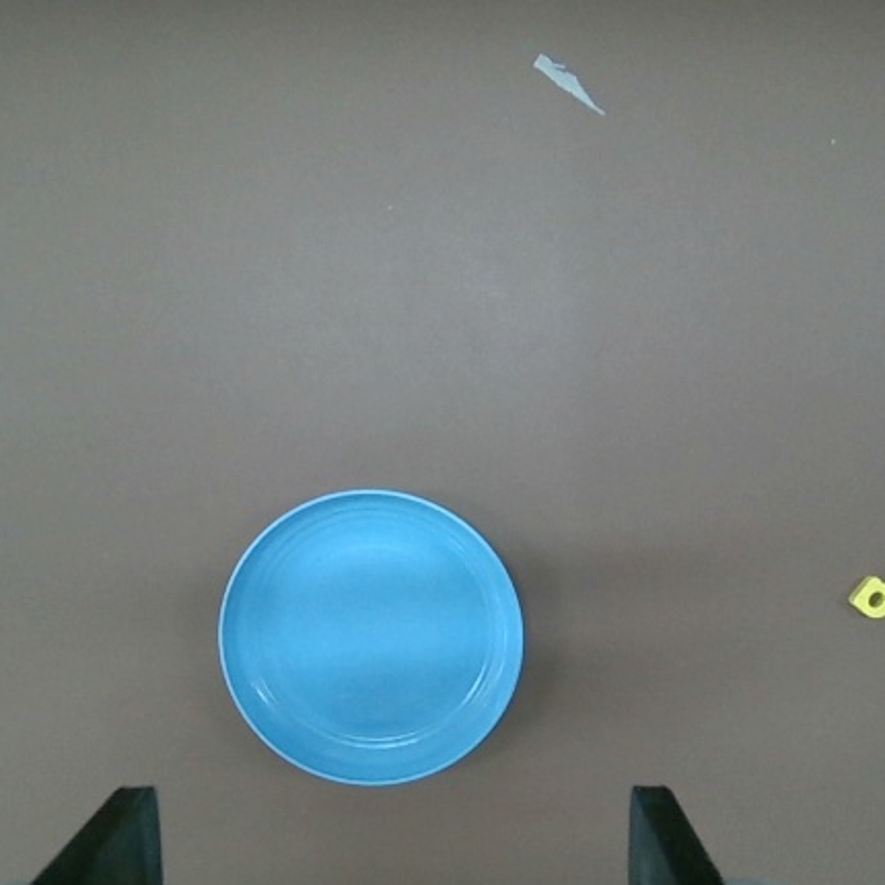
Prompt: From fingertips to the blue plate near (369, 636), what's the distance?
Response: about 37.8 centimeters

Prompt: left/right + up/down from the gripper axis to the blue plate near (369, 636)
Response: left: 4.3 centimeters / down: 6.1 centimeters

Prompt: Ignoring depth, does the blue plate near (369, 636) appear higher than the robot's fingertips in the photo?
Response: yes

